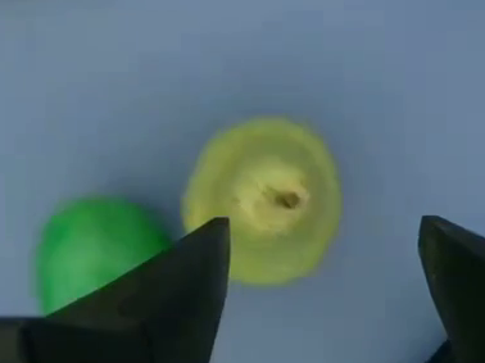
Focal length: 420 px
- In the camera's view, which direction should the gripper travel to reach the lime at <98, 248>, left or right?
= left
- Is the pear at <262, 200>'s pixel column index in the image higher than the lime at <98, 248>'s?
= yes
